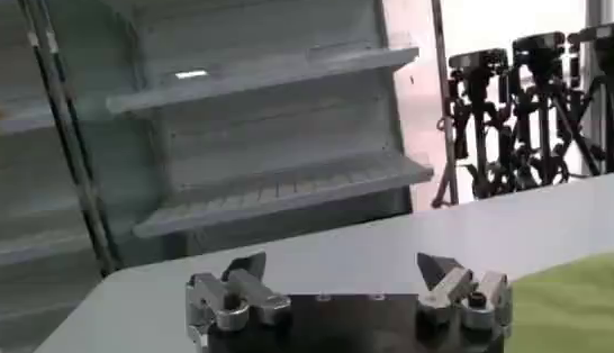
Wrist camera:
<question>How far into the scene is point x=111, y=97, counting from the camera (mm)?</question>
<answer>1041 mm</answer>
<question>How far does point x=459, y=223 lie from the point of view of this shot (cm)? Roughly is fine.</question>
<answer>56 cm</answer>
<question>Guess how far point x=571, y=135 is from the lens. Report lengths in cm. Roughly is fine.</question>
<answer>134 cm</answer>
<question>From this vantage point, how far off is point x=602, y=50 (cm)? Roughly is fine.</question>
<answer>128 cm</answer>
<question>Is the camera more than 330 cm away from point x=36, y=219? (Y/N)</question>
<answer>N</answer>
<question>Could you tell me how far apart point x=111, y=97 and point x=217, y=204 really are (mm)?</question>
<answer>422 mm</answer>
